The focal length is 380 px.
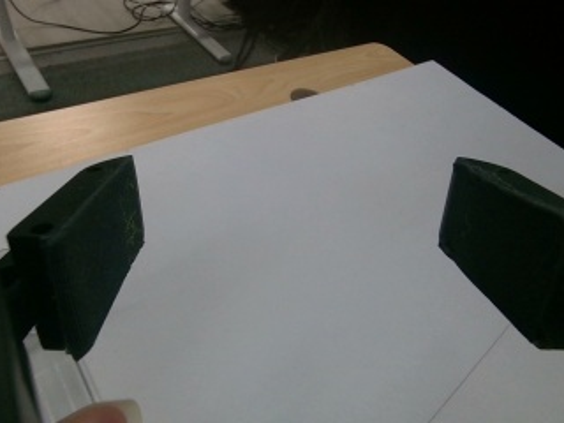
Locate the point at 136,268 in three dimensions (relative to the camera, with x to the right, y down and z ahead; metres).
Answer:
(-0.098, 0.039, 0.253)

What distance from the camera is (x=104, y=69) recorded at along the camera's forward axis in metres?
1.50

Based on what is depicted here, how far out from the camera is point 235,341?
24.0cm

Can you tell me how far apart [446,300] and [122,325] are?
24.0 cm

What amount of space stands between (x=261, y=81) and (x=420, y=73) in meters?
0.24

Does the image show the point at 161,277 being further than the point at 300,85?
No

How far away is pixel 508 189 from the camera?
0.267 ft

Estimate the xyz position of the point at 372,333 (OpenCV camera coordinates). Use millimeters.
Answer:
(63, 86, 269)

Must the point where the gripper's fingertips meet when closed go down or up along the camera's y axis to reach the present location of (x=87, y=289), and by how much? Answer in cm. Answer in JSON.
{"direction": "down", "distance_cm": 2.0}

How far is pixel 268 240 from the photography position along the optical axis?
29.7 centimetres

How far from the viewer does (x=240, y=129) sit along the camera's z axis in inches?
14.85

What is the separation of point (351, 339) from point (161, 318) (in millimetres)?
127

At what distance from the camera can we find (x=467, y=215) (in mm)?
92

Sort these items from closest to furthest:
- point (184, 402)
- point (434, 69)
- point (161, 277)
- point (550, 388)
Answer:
point (184, 402)
point (161, 277)
point (550, 388)
point (434, 69)

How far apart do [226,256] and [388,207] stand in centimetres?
16.5

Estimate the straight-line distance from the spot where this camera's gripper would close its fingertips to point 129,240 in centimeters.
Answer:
4.3

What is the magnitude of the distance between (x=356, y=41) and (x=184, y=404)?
157.7cm

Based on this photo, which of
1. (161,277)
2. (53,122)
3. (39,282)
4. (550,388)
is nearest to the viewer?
(39,282)

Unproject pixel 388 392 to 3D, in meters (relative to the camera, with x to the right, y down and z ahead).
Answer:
(0.068, 0.115, 0.245)

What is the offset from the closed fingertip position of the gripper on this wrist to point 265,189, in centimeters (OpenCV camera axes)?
(-1.5, -1.4, 22.4)

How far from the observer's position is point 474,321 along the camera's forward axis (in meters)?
0.30

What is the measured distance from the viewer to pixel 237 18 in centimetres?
203.7

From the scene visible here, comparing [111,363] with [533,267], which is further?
[111,363]

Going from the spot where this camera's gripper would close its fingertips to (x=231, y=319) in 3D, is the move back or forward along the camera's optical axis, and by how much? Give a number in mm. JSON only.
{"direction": "forward", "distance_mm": 141}

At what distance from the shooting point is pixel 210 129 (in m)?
0.37

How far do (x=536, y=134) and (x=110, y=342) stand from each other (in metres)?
0.58
